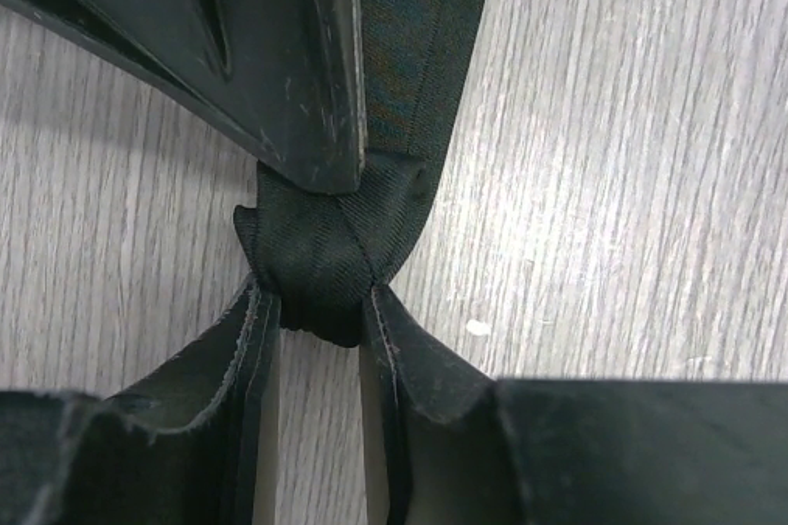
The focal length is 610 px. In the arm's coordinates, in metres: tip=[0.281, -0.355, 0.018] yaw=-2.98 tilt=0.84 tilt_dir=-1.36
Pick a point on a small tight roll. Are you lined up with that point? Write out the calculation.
Small tight roll: pixel (320, 260)
Spot straight below the gripper: (320, 289)
Offset right in the image ≈ 0.001 m
Offset up in the image ≈ 0.008 m
Image right, in the arm's axes = (cos(yaw), sin(yaw)) = (cos(-2.98), sin(-2.98)) = (-0.987, -0.161)
Image up, in the arm's axes = (-sin(yaw), cos(yaw)) = (0.161, -0.987)
Move = offset right · image right + offset up · image up = 0.001 · (-0.987, -0.161) + 0.008 · (0.161, -0.987) = (0.000, -0.008) m
Goal = tip + move = (0.281, -0.355) + (0.000, -0.008) = (0.281, -0.363) m
Length of the move = √(0.000² + (-0.008)²) = 0.008 m
Lined up (within 0.02 m)? 0.008 < 0.02, so yes
